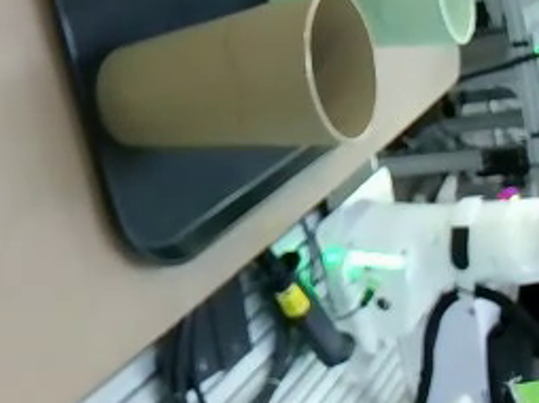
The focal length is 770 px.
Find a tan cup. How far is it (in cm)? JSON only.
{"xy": [274, 73], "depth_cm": 39.2}
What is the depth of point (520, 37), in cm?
241.2
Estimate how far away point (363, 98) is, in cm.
44.8
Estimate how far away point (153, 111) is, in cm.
44.9
